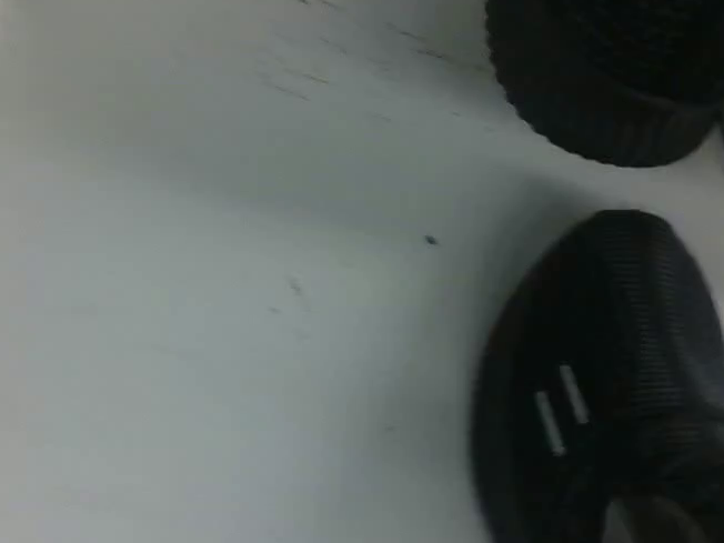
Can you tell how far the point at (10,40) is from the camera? 14.6 in
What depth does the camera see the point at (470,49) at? 17.9 in
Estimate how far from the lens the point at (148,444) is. 13.2 in
